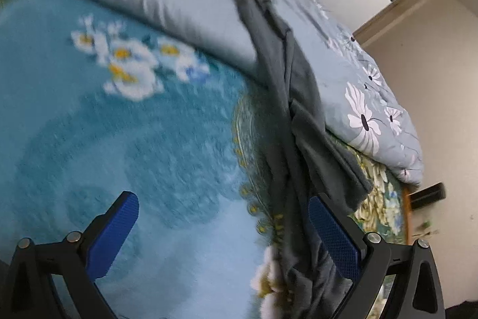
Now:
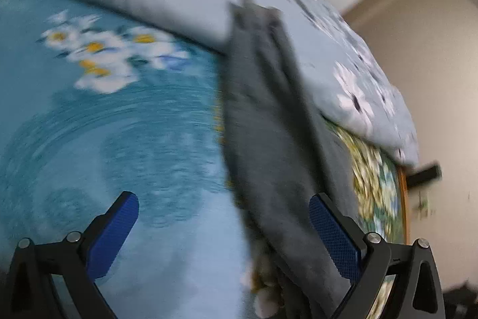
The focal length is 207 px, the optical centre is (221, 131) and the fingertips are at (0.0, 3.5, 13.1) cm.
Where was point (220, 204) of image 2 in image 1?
[235, 211]
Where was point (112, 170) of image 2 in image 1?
[136, 172]
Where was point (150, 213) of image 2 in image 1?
[169, 214]
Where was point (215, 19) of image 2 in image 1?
[235, 36]
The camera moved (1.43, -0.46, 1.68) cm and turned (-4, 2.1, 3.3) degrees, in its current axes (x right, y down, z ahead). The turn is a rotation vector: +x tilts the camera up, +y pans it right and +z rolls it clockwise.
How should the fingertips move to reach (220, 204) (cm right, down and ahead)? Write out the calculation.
In image 1: (235, 211)
Lens distortion: too large to triangulate
Depth by eye ≈ 22.0 cm
Right of the camera ≈ -0.1 cm
Down from the camera ≈ 8.1 cm
From the fingertips = (right, down, depth) - fingertips = (-0.1, 8.1, 22.0) - (0.0, 3.5, 13.1) = (-0.1, 4.6, 8.9) cm
Would closing now pinch that exact spot? no
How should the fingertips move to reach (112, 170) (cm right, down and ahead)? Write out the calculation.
In image 1: (136, 172)
Lens distortion: too large to triangulate
Depth by eye ≈ 17.9 cm
Right of the camera ≈ -10.6 cm
Down from the camera ≈ 3.8 cm
From the fingertips = (right, down, depth) - fingertips = (-10.6, 3.8, 17.9) - (0.0, 3.5, 13.1) = (-10.6, 0.3, 4.8) cm
Would closing now pinch that exact spot? no
